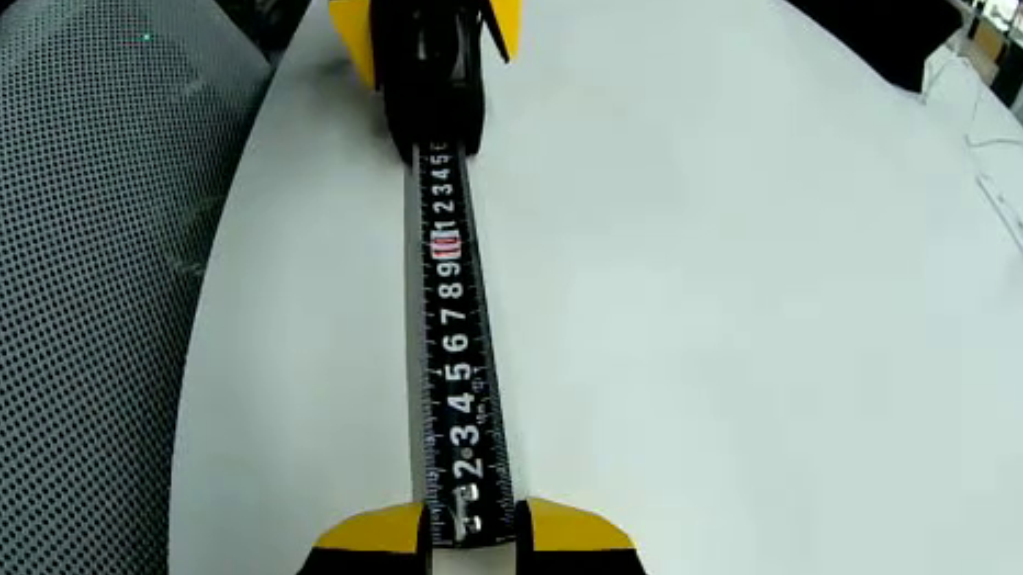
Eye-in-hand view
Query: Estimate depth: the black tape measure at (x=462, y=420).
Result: 5.1 in
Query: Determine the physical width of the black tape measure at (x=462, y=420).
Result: 0.8 in
